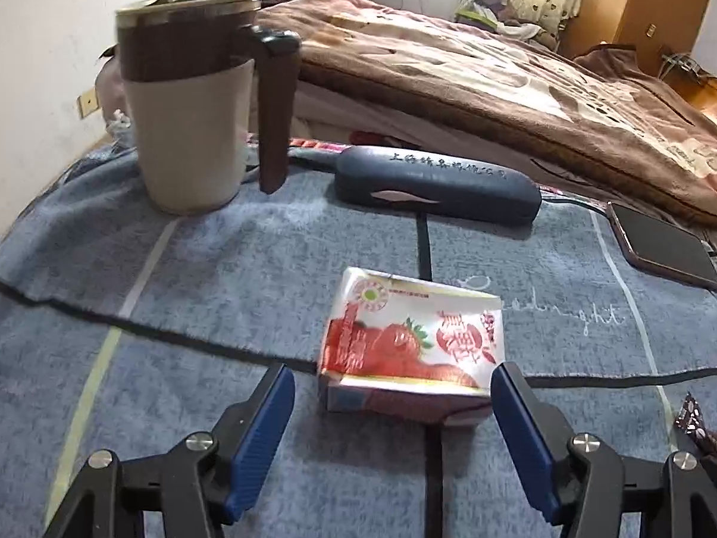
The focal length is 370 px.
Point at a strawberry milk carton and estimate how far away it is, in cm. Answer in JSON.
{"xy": [407, 348], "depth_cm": 13.4}
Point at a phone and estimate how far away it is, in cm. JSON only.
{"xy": [656, 246], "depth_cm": 27.3}
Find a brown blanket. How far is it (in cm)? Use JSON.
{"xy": [592, 115], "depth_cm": 78.8}
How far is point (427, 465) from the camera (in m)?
0.14
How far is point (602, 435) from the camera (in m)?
0.15
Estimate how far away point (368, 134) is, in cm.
53.0
